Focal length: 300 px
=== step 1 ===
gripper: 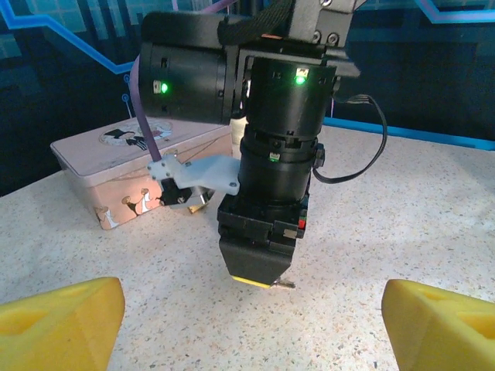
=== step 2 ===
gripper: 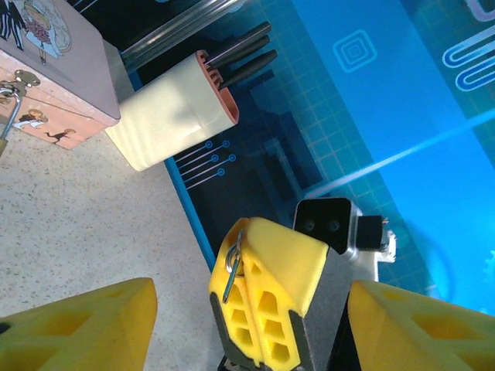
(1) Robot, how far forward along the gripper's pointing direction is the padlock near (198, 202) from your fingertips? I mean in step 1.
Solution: Approx. 6.1 in.
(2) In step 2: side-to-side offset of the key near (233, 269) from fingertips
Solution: It comes to 0.3 in left.
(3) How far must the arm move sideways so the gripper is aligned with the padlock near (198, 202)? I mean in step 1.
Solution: My estimate is 1.8 in left.
